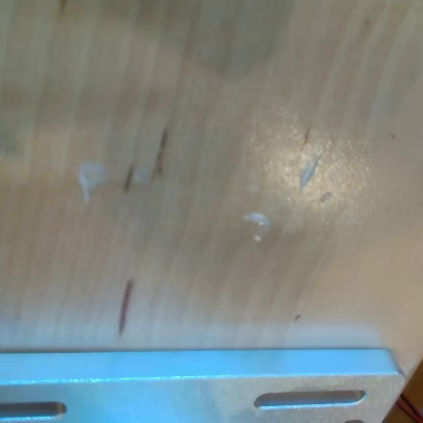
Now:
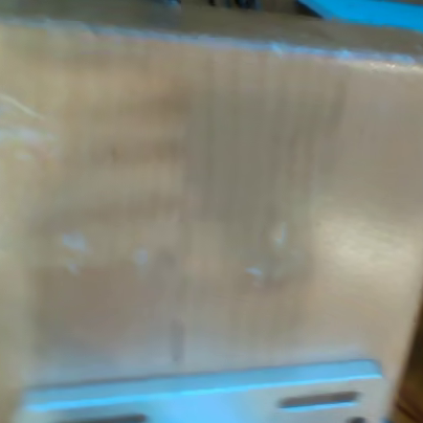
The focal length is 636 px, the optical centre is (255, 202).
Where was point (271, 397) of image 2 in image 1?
[246, 389]
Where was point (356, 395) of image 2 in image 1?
[360, 394]
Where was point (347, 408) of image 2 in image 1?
[344, 410]
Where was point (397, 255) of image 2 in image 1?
out of view
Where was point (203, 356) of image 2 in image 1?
[162, 327]
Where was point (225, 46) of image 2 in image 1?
out of view
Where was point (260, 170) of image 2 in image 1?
[300, 65]
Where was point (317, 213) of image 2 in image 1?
[367, 146]
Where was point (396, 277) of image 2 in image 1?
out of view
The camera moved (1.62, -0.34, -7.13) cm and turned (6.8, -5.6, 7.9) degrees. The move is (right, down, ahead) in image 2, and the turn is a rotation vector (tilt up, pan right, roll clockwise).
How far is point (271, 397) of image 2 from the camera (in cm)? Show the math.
Match in image 1: (246, 389)
Lens distortion: small
Without the rotation = (246, 389) rotated by (-6.8, 5.6, -7.9) degrees = (342, 471)
Disparity in y = 471 − 397 = 74 px
Pixels from centre = 471 − 202 = 269 px
Depth = (focal length × move down − pixels from centre × move ahead) ÷ disparity = (636 × (-0.34) − 269 × (-7.13)) ÷ 74 = (-216.24 − (-1917.97)) ÷ 74 = 1701.73 ÷ 74 = 23.0 cm
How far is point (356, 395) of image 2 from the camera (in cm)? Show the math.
Match in image 1: (360, 394)
Lens distortion: small
Without the rotation = (360, 394) rotated by (-6.8, 5.6, -7.9) degrees = (464, 463)
Disparity in x = 464 − 356 = 108 px
Pixels from centre = 464 − 255 = 209 px
Depth = (focal length × move right − pixels from centre × move ahead) ÷ disparity = (636 × 1.62 − 209 × (-7.13)) ÷ 108 = (1030.32 − (-1490.17)) ÷ 108 = 2520.49 ÷ 108 = 23.3 cm
